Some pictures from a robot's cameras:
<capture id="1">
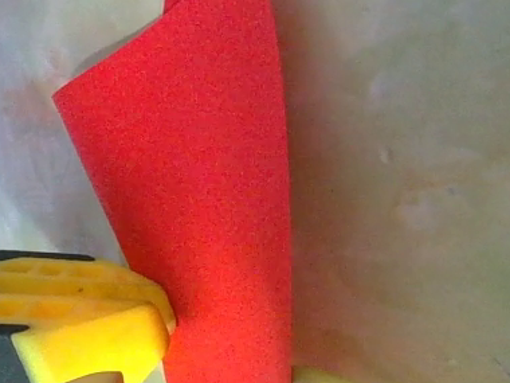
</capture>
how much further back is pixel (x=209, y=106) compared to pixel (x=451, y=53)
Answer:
0.04 metres
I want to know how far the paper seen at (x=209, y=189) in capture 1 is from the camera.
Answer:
0.12 metres
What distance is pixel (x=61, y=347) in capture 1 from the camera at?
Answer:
0.12 metres
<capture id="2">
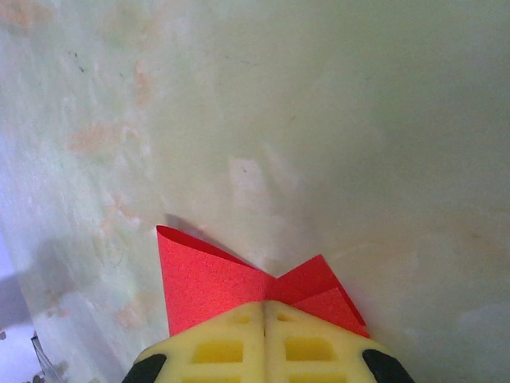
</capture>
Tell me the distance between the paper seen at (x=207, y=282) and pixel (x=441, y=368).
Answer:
0.07 metres
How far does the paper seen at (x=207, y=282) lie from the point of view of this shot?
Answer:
0.10 metres
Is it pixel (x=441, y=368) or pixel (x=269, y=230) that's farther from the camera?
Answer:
Pixel (x=269, y=230)
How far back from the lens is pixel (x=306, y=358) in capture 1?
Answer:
0.12 metres
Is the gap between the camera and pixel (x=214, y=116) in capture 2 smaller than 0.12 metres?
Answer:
Yes
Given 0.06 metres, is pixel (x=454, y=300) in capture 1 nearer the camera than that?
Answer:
No
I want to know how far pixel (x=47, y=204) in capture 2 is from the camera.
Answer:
0.25 metres
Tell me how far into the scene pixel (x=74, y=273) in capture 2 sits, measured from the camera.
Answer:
0.25 metres
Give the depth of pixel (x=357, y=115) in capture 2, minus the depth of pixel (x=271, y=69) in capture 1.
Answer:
-0.04 metres
